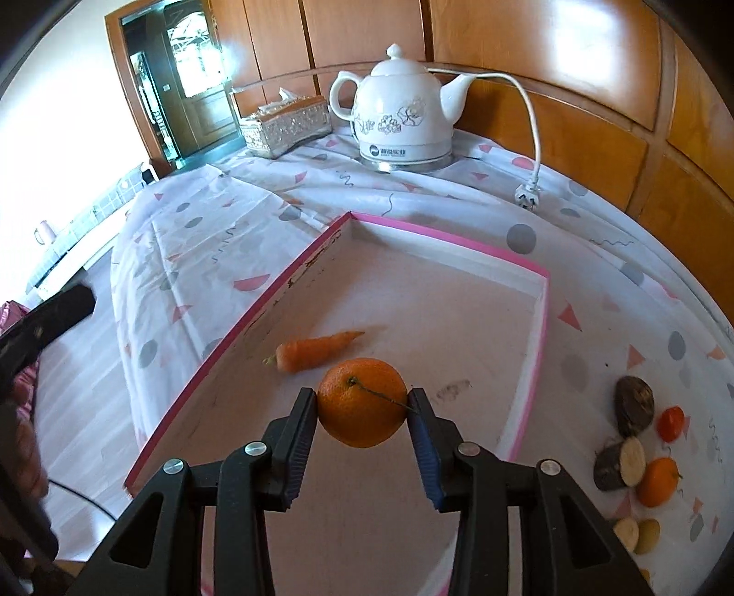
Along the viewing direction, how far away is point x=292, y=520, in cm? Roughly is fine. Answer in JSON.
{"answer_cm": 13}
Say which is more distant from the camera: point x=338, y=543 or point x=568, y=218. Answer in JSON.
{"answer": "point x=568, y=218"}
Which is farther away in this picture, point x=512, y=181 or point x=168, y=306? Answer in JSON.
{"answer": "point x=512, y=181"}
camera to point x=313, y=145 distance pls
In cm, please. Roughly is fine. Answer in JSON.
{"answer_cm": 49}
